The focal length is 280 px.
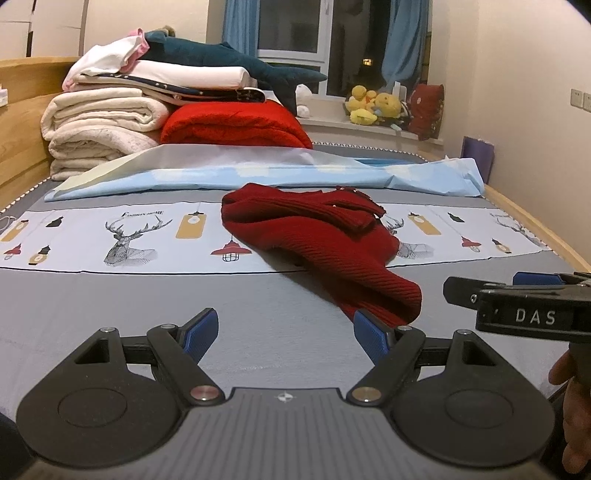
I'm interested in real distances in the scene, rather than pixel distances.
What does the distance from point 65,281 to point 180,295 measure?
0.864ft

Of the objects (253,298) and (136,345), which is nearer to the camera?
(136,345)

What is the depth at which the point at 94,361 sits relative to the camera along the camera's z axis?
71mm

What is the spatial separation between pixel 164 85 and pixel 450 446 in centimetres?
119.1

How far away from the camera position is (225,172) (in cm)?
92.0

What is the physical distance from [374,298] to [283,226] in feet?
0.678

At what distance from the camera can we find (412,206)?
2.736 ft

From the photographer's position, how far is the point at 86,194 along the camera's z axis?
749 mm

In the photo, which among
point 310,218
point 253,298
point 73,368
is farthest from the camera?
point 310,218

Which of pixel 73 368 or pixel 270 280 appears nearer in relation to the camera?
pixel 73 368

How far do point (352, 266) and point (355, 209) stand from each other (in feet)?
0.817

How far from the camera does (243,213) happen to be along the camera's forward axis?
59.9 cm

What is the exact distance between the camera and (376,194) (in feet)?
2.943

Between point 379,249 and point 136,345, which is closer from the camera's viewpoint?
point 136,345

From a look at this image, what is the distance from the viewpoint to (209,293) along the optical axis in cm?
44.0

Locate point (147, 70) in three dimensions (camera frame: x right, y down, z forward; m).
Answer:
(-0.578, -0.727, 0.857)

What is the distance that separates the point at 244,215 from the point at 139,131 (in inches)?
26.66

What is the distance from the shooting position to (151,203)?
2.384ft

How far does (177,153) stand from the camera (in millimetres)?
884

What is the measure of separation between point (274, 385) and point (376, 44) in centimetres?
255.4

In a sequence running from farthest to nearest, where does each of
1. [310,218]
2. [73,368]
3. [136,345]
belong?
[310,218] > [136,345] > [73,368]

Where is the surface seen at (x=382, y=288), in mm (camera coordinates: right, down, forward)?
(131, 59, 369)

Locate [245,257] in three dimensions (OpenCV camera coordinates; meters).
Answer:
(-0.083, 0.022, 0.535)
